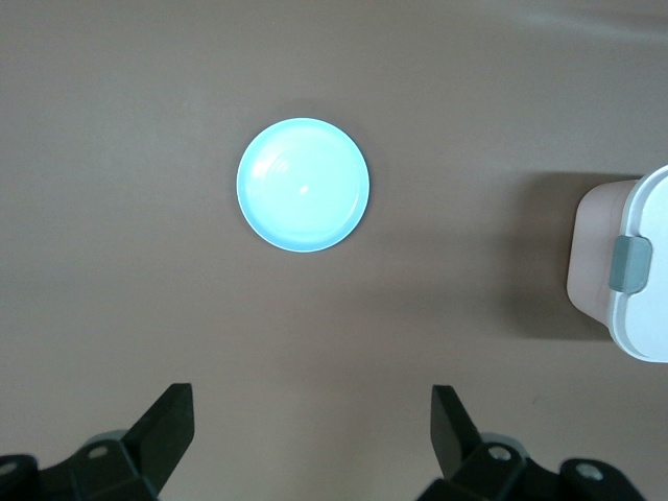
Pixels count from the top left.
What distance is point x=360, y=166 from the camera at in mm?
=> ~573 mm
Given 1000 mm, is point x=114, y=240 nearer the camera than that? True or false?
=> true
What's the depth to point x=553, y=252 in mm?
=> ~615 mm
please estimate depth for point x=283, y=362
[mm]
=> ~629 mm
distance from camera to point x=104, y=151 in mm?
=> ~573 mm
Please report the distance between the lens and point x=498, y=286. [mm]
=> ~622 mm
